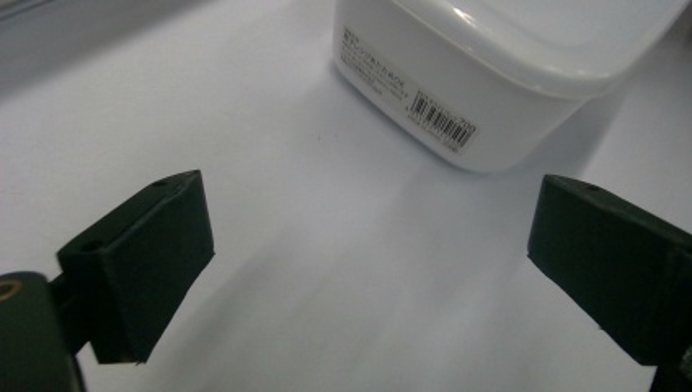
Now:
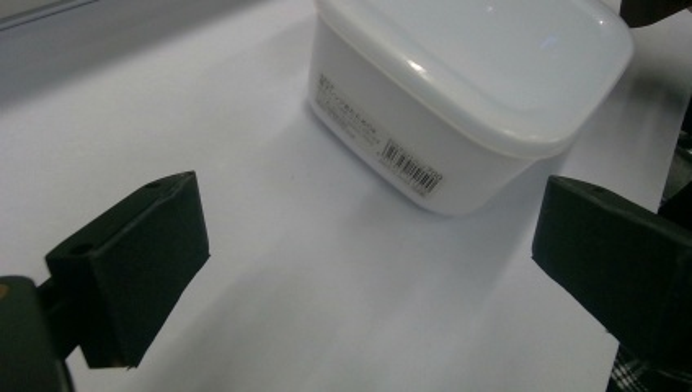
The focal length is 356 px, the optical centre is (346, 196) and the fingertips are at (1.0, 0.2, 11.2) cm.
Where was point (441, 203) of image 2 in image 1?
[475, 158]
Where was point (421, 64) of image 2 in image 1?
[453, 1]
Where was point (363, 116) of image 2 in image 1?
[390, 69]
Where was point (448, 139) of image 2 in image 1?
[482, 84]
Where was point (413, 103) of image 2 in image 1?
[444, 47]
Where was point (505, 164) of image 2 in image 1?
[551, 107]
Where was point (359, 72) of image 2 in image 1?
[386, 20]
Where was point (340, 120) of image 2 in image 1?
[366, 76]
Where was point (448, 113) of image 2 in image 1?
[482, 53]
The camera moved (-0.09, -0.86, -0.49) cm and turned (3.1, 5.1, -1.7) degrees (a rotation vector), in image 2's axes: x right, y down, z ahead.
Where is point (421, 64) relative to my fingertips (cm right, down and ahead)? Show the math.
Same point in image 1: (453, 1)
Lens distortion: small
With the camera's turn undone = (453, 1) rotated by (-3.1, -5.1, 1.7) degrees = (422, 32)
Shift in y = 32 - 64 = -32 px
Pixels from centre = 32 - 196 = -164 px
Depth = (focal length × move down - pixels from centre × move ahead) / shift = (356 × (-0.86) - (-164) × (-0.49)) / (-32) = (-306.16 - 80.36) / (-32) = -386.52 / (-32) = 12.1 cm
Right of the camera = (x - centre x) × depth / focal length = (421 - 346) × 12.1 / 356 = 2.5 cm
Down from the camera = (y - centre y) × depth / focal length = (64 - 196) × 12.1 / 356 = -4.5 cm
Offset = (right, down, depth) - fingertips = (2.5, -4.5, 12.1) - (1.0, 0.2, 11.2) = (1.5, -4.7, 0.9) cm
Between the fingers? no
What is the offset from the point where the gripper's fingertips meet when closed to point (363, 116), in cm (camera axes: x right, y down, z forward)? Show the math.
Same point in image 1: (390, 69)
Lens distortion: small
With the camera's turn undone = (390, 69) rotated by (-3.1, -5.1, 1.7) degrees = (361, 92)
Shift in y = 92 - 116 = -24 px
Pixels from centre = 92 - 196 = -104 px
Depth = (focal length × move down - pixels from centre × move ahead) / shift = (356 × (-0.86) - (-104) × (-0.49)) / (-24) = (-306.16 - 50.96) / (-24) = -357.12 / (-24) = 14.9 cm
Right of the camera = (x - centre x) × depth / focal length = (363 - 346) × 14.9 / 356 = 0.7 cm
Down from the camera = (y - centre y) × depth / focal length = (116 - 196) × 14.9 / 356 = -3.3 cm
Offset = (right, down, depth) - fingertips = (0.7, -3.3, 14.9) - (1.0, 0.2, 11.2) = (-0.3, -3.5, 3.7) cm
Between the fingers? no
